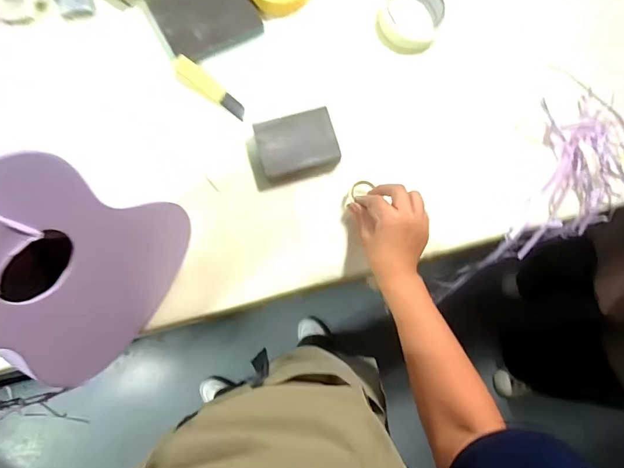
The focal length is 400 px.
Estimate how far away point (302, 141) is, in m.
0.49
